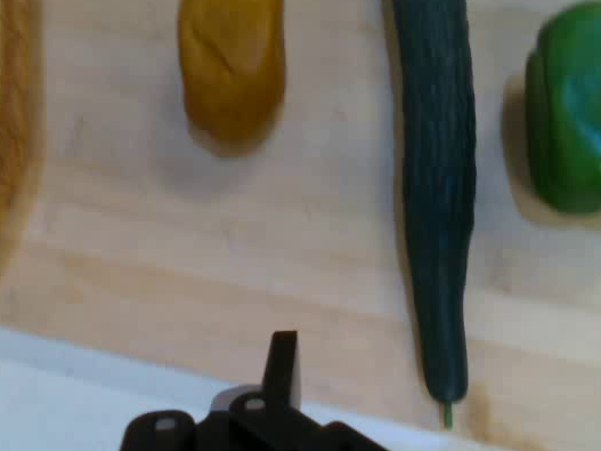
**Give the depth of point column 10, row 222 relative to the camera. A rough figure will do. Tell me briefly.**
Maybe 38 centimeters.

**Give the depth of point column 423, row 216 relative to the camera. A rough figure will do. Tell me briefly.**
Maybe 33 centimeters.

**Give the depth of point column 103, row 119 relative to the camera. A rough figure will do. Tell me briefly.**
Maybe 39 centimeters.

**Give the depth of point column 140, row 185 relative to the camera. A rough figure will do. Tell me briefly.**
Maybe 38 centimeters.

